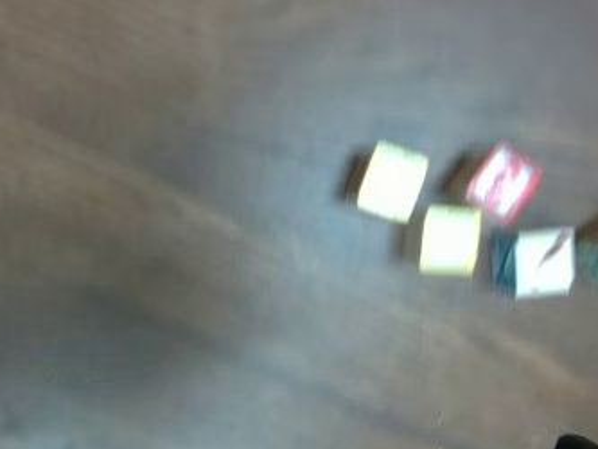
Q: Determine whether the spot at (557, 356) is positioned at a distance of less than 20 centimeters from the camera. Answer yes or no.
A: No
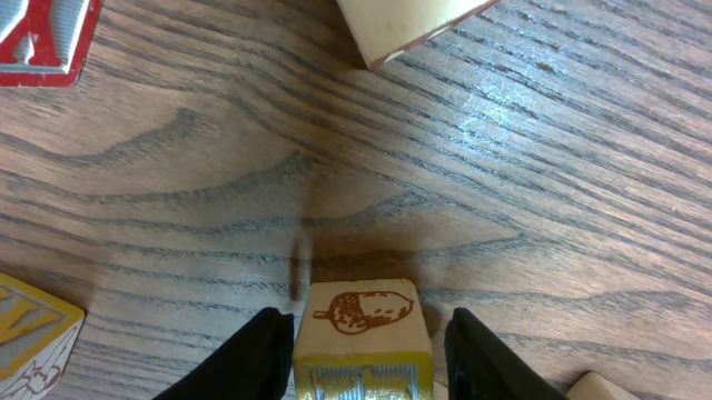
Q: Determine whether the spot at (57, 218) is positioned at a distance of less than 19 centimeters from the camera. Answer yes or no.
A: Yes
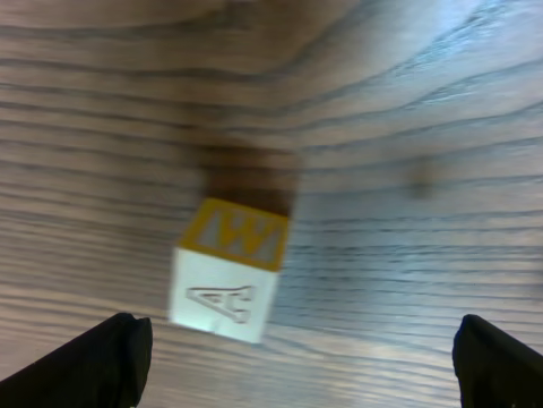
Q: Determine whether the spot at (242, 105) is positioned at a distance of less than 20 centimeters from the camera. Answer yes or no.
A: Yes
